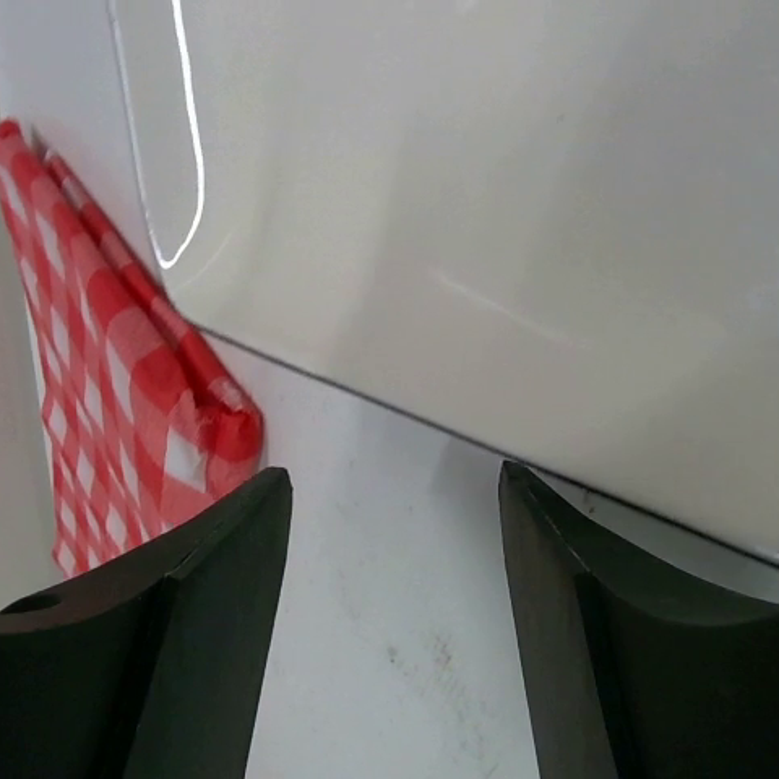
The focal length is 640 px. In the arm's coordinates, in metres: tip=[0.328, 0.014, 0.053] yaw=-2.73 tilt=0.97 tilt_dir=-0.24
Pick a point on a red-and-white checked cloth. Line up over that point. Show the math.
Red-and-white checked cloth: pixel (151, 429)
Spot straight below the gripper: (484, 440)
Offset right in the image ≈ -0.159 m
Offset up in the image ≈ -0.036 m
Image right, in the arm's axes = (cos(yaw), sin(yaw)) = (cos(-2.73), sin(-2.73)) = (-0.916, -0.400)
Image up, in the arm's axes = (-sin(yaw), cos(yaw)) = (0.400, -0.916)
Move = offset right × image right + offset up × image up = -0.159 × (-0.916, -0.400) + (-0.036) × (0.400, -0.916) = (0.131, 0.097) m
Target = tip + move = (0.328, 0.014) + (0.131, 0.097) = (0.459, 0.111) m
Distance to move = √(0.131² + 0.097²) = 0.163 m
Already lined up (within 0.02 m)? 0.163 ≥ 0.02, so no
